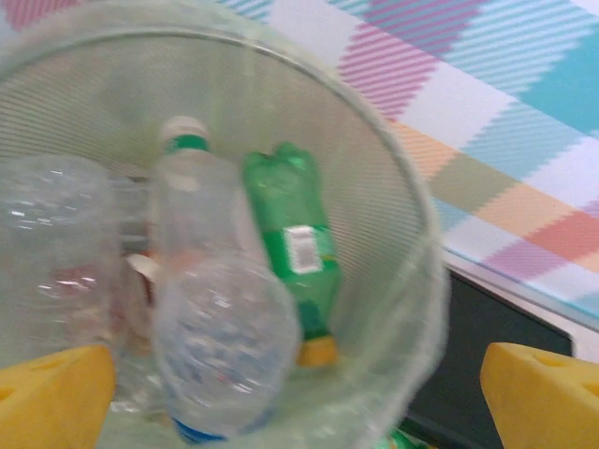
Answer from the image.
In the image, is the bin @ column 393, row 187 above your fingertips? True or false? true
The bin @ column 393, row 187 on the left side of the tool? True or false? false
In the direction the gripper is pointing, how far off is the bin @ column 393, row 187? about 16.3 centimeters
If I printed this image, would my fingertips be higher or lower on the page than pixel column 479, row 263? lower
